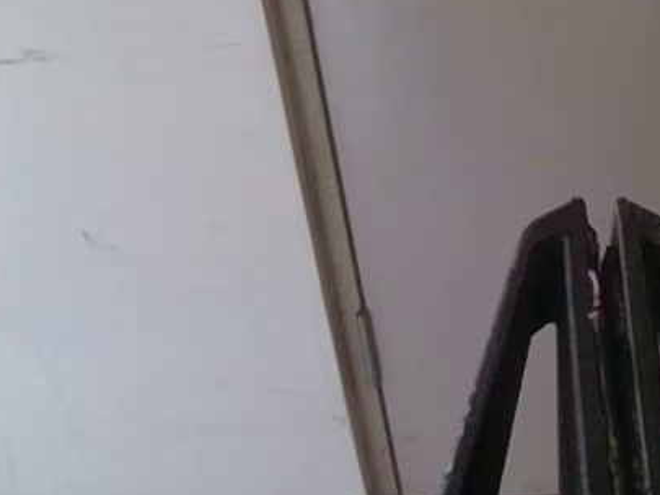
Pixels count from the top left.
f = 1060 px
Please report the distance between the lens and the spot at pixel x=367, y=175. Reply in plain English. Roughly 43.4 in.
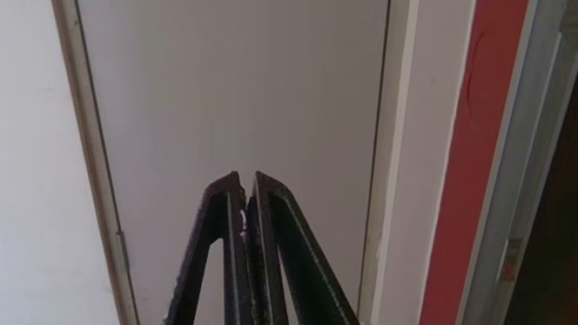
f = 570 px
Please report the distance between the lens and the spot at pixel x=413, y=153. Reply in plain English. Roughly 42.0 in.
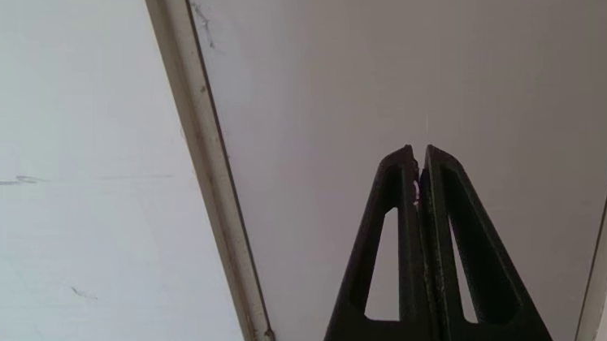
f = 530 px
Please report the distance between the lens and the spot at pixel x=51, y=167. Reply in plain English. Roughly 28.3 in.
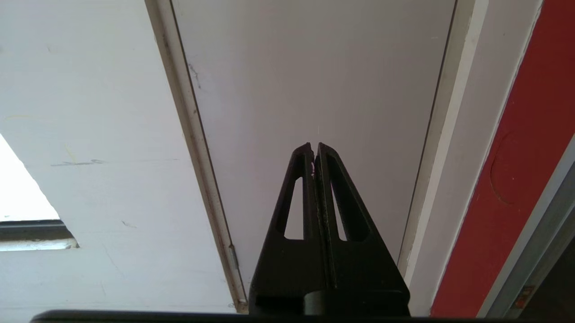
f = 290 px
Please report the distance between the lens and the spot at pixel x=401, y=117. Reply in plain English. Roughly 25.1 in.
